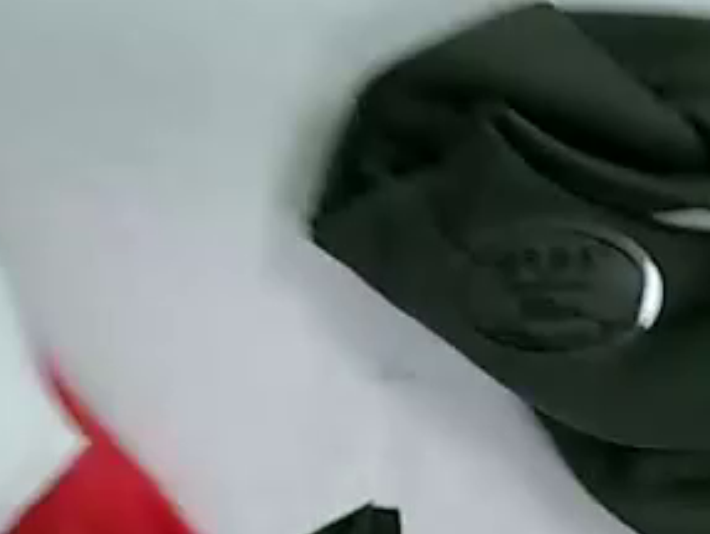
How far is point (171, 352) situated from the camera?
0.809 feet

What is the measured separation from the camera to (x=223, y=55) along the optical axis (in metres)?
0.251

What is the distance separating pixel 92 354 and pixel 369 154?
7.4 cm

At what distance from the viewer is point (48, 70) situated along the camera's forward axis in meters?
0.256

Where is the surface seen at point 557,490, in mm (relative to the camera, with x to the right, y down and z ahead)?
(43, 48, 232)

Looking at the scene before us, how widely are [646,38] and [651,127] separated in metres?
0.021

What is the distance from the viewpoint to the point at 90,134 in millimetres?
254

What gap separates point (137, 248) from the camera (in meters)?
0.250

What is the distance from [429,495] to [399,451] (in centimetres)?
1.2

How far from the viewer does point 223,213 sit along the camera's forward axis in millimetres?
248

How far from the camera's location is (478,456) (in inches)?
9.26

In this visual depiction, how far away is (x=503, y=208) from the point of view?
22.4 cm

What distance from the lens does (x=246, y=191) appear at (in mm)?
247

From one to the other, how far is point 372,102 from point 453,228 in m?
0.035

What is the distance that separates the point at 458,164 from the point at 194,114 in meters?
0.061

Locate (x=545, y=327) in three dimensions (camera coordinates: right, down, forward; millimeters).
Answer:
(38, 12, 222)

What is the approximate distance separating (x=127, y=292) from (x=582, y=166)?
0.333 feet

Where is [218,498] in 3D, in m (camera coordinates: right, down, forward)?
(-0.030, 0.050, 0.243)
